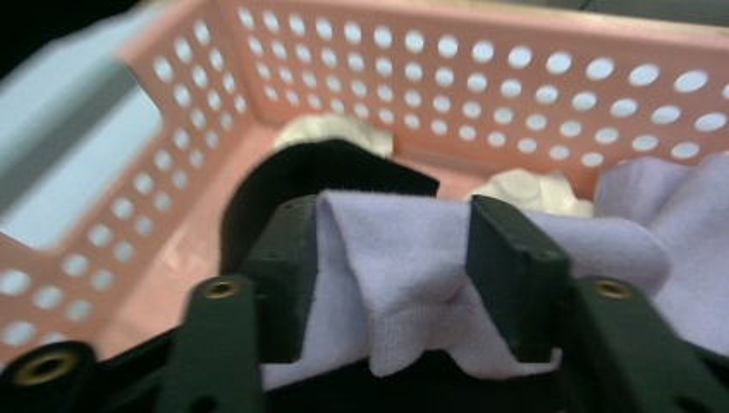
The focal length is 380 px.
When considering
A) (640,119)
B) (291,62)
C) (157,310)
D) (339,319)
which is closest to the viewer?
(339,319)

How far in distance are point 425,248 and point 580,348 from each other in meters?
0.055

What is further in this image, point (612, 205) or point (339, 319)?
point (612, 205)

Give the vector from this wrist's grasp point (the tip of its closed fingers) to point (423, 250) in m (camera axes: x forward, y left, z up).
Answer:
(0.000, -0.009, -0.007)

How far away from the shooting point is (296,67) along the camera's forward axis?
0.658 feet

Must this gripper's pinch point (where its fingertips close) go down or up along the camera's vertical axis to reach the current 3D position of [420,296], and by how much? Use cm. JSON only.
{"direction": "down", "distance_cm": 2.0}

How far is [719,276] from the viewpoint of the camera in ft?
0.416

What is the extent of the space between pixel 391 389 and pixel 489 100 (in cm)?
13.0

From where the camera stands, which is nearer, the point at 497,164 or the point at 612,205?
the point at 612,205

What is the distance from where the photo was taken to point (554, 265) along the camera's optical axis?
0.226 feet

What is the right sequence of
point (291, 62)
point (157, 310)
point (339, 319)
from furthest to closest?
point (291, 62) → point (157, 310) → point (339, 319)

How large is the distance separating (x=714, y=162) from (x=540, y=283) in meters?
0.121

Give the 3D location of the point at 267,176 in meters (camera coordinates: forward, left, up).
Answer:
(0.151, 0.039, 0.012)

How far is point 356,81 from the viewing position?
19.3cm

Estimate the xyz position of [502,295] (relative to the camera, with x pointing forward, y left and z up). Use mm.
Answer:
(80, -30, -19)

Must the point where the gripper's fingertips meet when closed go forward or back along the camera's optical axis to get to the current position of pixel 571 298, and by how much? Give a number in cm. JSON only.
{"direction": "back", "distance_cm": 4.5}

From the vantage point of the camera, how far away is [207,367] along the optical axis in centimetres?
4.9

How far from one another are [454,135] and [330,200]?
109 mm

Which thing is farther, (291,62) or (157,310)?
(291,62)

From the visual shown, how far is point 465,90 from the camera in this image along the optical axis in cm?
17.2

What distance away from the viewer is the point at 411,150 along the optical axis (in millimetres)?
213

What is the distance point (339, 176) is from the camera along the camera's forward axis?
160 mm

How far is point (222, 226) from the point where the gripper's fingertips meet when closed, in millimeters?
80

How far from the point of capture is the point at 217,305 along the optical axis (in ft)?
0.203

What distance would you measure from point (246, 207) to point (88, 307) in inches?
3.45

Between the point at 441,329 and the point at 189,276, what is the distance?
0.129 metres

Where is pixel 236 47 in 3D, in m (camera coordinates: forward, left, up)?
(0.204, 0.070, 0.087)
